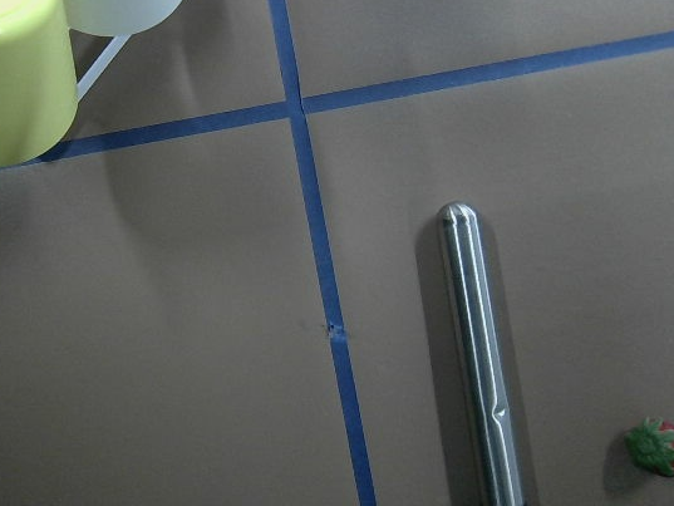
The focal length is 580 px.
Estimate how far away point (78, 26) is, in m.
0.251
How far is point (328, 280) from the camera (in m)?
0.342
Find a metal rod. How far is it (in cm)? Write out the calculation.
Position in the image: (465, 258)
Opposite edges: (465, 358), (498, 352)
Apparent size = sqrt((498 - 465)**2 + (358 - 352)**2) = 34 px
Physical size ~ 1.9 cm
Depth = focal length * physical size / apparent size = 580 * 1.9 / 34 = 32.4 cm
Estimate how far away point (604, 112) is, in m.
0.343
